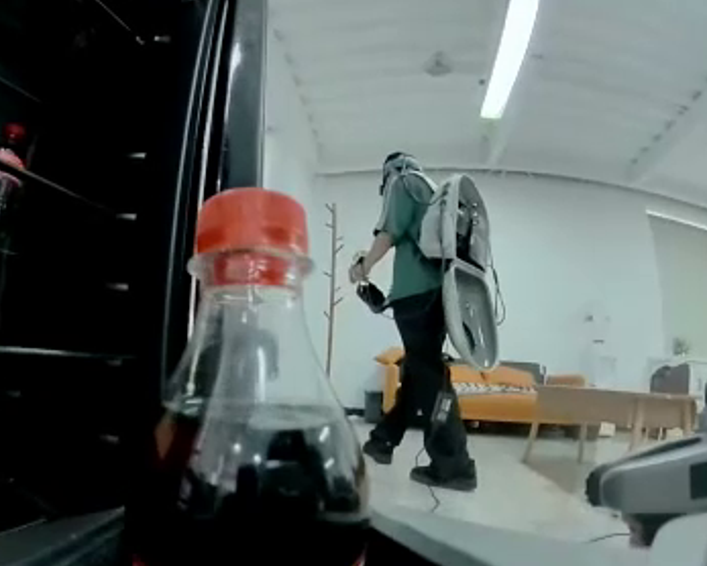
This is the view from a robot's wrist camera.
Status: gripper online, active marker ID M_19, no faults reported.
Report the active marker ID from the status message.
Marker ID M_19
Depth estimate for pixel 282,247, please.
roughly 10.5 centimeters
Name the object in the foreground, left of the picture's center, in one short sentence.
It is a clear bottle of dark liquid with a red cap.
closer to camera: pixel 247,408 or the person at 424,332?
pixel 247,408
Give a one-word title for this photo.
Walking
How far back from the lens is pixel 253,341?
roughly 9.0 centimeters
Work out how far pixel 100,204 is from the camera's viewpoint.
roughly 24.6 centimeters
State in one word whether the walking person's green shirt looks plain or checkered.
Plain
